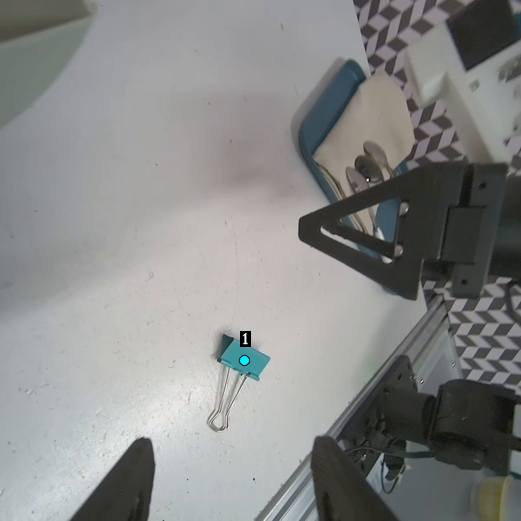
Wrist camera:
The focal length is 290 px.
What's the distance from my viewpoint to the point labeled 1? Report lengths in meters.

Looks like 0.285 meters.

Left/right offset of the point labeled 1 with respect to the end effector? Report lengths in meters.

Close to 0.025 meters to the right.

